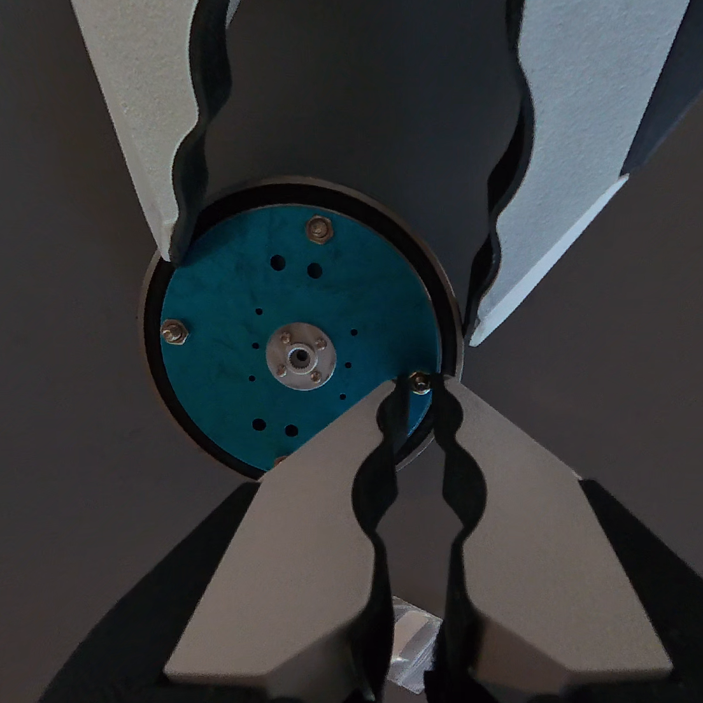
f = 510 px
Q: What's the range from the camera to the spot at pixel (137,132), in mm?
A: 114
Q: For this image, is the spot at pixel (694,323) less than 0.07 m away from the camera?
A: No
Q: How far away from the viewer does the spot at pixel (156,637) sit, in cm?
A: 6.8
